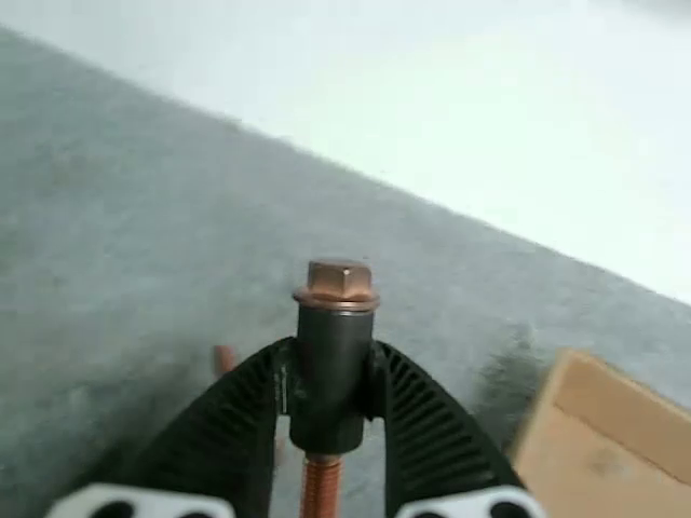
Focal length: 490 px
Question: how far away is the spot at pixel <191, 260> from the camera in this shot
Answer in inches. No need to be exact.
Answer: 12 in

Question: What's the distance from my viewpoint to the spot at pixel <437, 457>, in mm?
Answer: 87 mm

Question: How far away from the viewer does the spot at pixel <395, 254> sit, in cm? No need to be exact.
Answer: 38 cm

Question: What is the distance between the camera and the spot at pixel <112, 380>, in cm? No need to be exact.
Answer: 22 cm

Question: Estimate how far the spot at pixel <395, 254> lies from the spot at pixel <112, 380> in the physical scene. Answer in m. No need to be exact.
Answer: 0.22 m

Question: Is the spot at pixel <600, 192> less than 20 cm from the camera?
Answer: no

